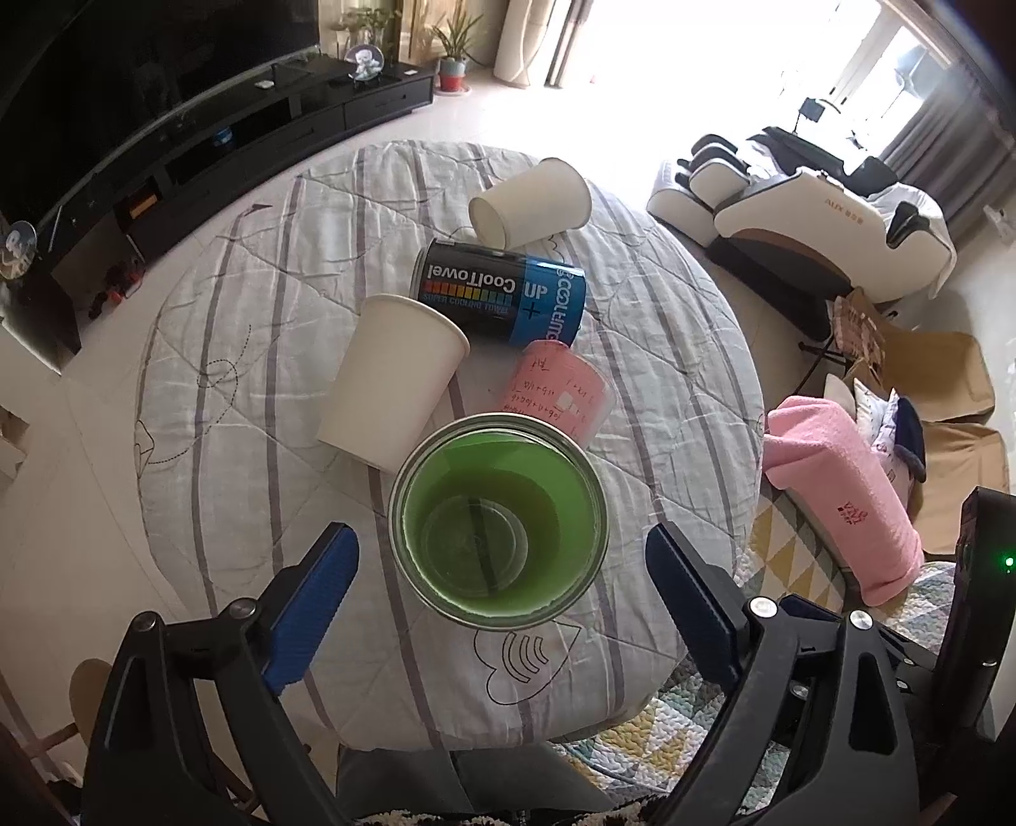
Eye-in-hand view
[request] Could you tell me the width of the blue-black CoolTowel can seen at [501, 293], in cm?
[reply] 5.9 cm.
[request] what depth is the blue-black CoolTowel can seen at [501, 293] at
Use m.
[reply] 0.235 m.
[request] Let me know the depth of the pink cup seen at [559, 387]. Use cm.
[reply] 21.2 cm.
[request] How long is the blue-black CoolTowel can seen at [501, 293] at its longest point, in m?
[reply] 0.110 m.
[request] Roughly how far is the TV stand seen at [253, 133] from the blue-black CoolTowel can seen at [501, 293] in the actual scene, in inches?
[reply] 62.6 in.
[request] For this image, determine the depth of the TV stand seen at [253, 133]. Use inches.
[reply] 38.7 in.
